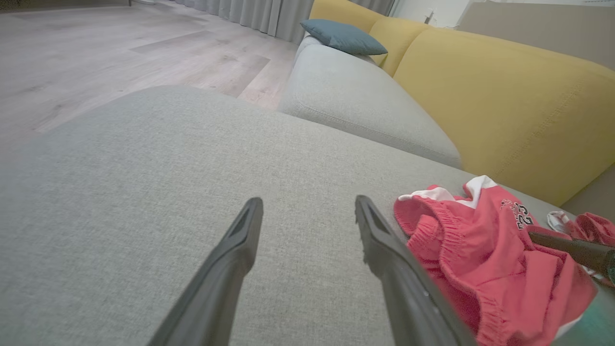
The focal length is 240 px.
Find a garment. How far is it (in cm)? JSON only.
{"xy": [480, 260], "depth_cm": 20.1}
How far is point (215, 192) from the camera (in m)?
0.221
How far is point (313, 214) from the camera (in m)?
0.235
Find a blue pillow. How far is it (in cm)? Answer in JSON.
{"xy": [344, 36], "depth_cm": 150.0}
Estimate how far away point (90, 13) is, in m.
1.679
